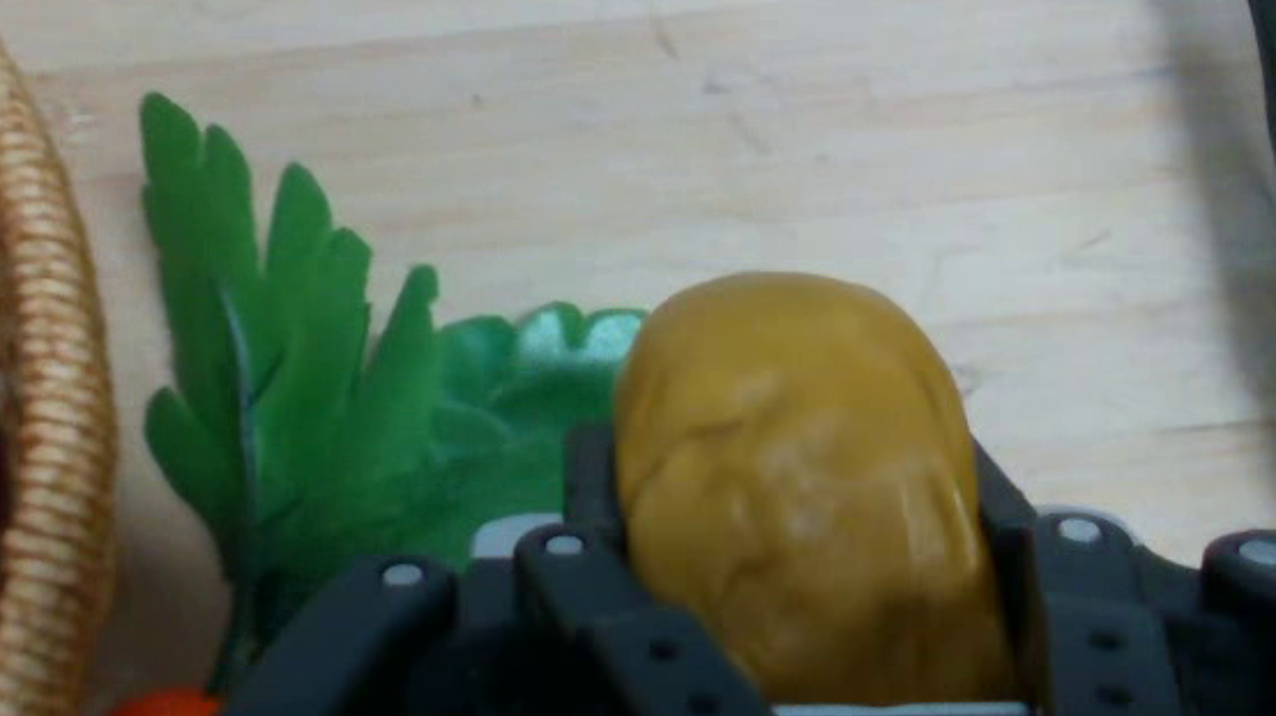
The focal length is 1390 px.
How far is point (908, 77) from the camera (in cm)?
28.2
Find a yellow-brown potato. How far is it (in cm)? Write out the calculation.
Position in the image: (798, 447)
Opposite edges: (628, 530), (972, 468)
Apparent size = √((972 − 628)² + (530 − 468)²) = 350 px
True size ≈ 4.0 cm
Distance from the camera = focal length × true size ÷ apparent size = 1390 × 4.0 ÷ 350 = 15.9 cm
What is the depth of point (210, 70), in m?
0.287
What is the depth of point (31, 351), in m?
0.186
